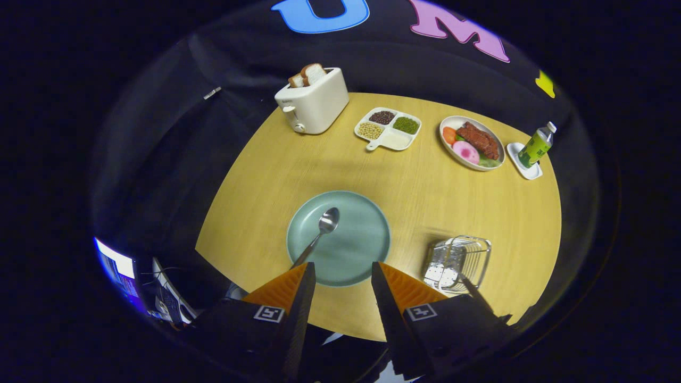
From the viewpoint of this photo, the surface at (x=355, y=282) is 28 cm away.
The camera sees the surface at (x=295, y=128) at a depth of 46 cm.
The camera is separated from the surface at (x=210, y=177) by 65 cm.
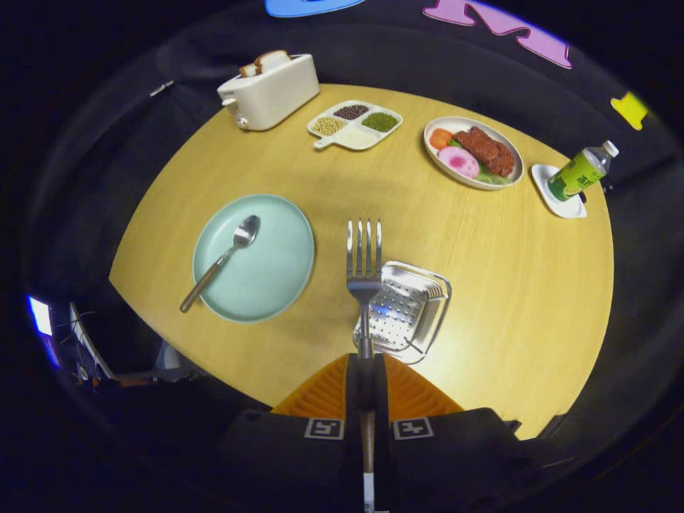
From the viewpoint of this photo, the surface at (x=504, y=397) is 22 cm away.
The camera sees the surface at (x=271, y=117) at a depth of 40 cm.
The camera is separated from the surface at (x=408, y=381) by 10 cm.
